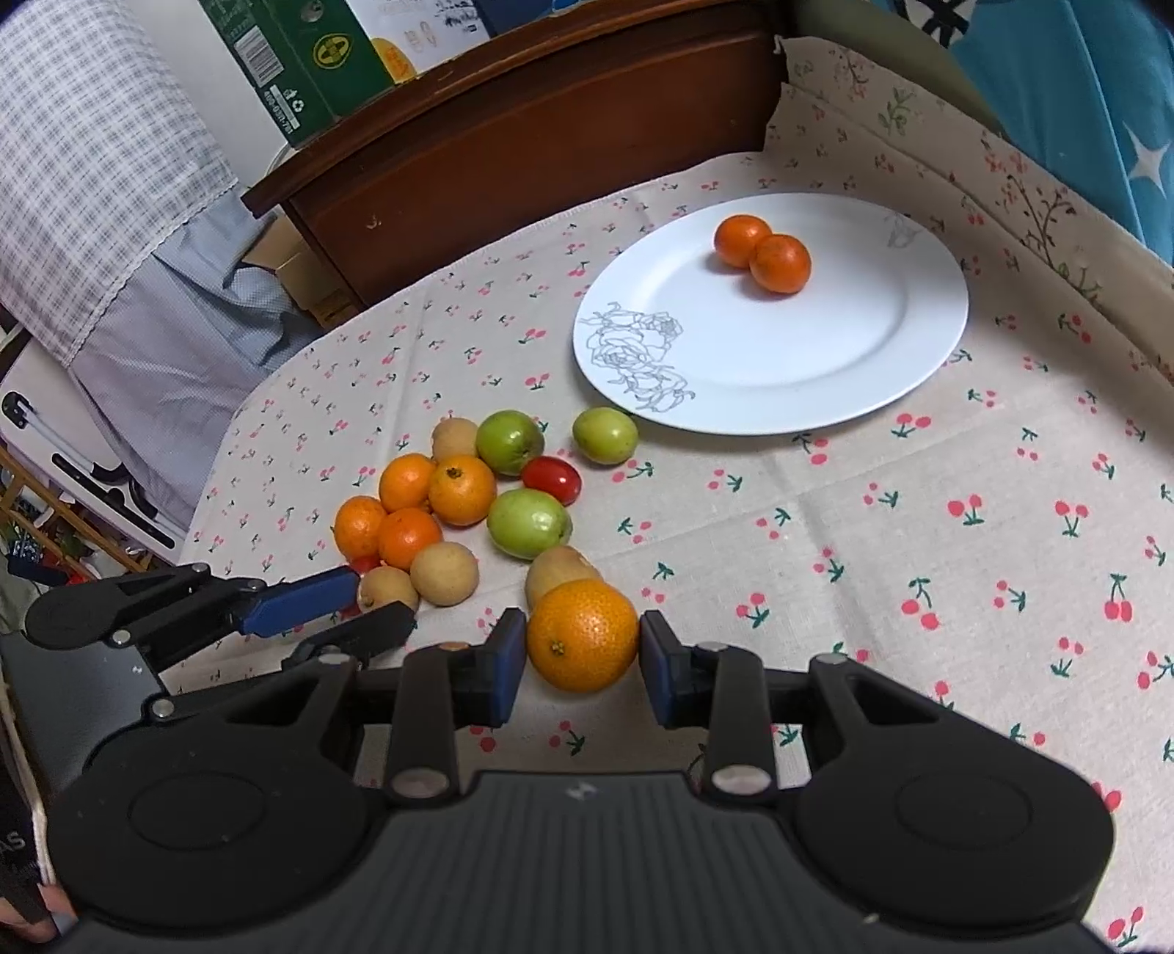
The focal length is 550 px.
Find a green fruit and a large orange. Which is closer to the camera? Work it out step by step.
Green fruit: at (527, 521), depth ≈ 21.0 cm
Large orange: at (580, 630), depth ≈ 13.4 cm
Comparison: 13.4 < 21.0
Closer to the camera: large orange
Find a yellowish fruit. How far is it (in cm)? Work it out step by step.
Location: (446, 574)
Opposite edges: (422, 550), (468, 596)
Span in pixels = √((468 - 422)² + (596 - 550)²) = 65 px
Real span ≈ 2.7 cm
Depth = focal length · real span / span in pixels = 550 · 2.7 / 65 = 22.8 cm
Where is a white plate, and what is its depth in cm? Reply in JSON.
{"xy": [679, 336], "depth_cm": 26.5}
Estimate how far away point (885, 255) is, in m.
0.237
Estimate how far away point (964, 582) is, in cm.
14.4
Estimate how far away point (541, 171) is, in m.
0.393
